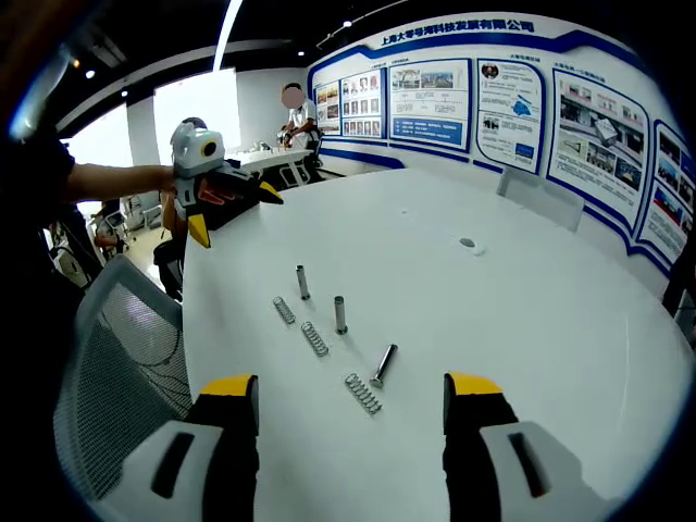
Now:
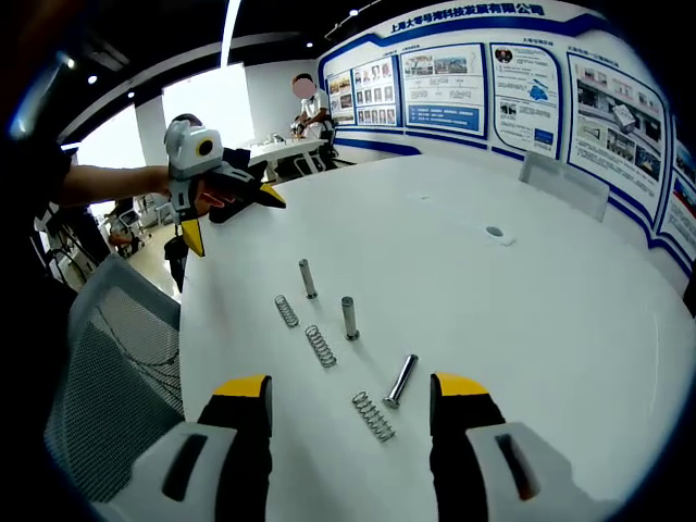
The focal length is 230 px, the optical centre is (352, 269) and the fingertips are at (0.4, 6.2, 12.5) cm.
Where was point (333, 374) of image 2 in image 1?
[325, 362]
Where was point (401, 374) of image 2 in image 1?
[383, 360]
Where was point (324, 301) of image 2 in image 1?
[317, 302]
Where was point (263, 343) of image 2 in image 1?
[263, 337]
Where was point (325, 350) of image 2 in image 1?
[319, 342]
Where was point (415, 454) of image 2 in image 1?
[400, 427]
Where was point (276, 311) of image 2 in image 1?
[275, 310]
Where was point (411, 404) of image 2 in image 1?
[392, 383]
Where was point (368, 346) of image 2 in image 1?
[355, 339]
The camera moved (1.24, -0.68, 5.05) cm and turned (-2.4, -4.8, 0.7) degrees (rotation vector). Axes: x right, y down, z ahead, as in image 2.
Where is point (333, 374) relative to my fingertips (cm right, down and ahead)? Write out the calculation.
Match in image 1: (325, 362)
Lens distortion: too large to triangulate
Depth by eye ≈ 21.6 cm
Right of the camera ≈ -1.9 cm
Down from the camera ≈ 10.7 cm
From the fingertips = (right, down, depth) - fingertips = (-1.9, 10.7, 21.6) - (0.4, 6.2, 12.5) = (-2.3, 4.5, 9.1) cm
Is that point where the fingertips would close? no
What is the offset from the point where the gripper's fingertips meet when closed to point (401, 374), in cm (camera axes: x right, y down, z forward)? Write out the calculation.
Match in image 1: (383, 360)
Lens distortion: too large to triangulate
Depth by eye ≈ 20.2 cm
Right of the camera ≈ 4.8 cm
Down from the camera ≈ 10.2 cm
From the fingertips = (right, down, depth) - fingertips = (4.8, 10.2, 20.2) - (0.4, 6.2, 12.5) = (4.4, 4.0, 7.7) cm
Is that point where the fingertips would close? no
